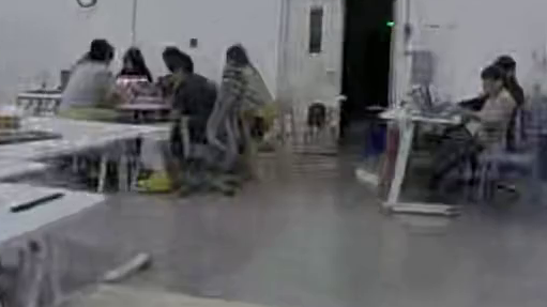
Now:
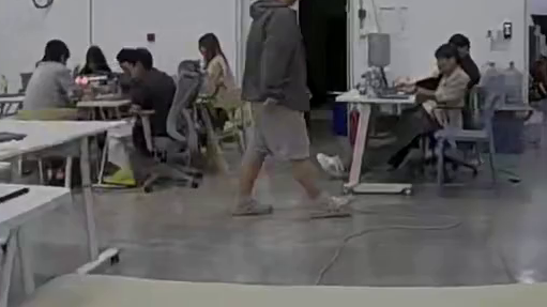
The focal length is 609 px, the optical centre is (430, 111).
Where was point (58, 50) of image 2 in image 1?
[101, 50]
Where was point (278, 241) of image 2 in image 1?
[312, 255]
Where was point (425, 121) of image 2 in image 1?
[468, 142]
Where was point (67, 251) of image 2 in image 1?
[97, 253]
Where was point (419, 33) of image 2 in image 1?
[463, 52]
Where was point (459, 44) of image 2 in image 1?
[506, 66]
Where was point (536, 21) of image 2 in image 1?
out of view
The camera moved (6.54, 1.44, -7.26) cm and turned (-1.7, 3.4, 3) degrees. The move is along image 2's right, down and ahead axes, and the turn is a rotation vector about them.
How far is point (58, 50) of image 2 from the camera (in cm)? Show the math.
In image 1: (101, 50)
Lens distortion: too large to triangulate
Estimated depth ~ 468.7 cm
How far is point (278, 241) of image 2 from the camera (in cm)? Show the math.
In image 1: (312, 255)
Lens distortion: small
Corrected for the turn = (312, 255) rotated by (1.7, -3.4, -3) degrees = (282, 245)
Shift in x = 282 - 278 = 4 px, too small to triangulate
Estimated depth ~ 349.7 cm
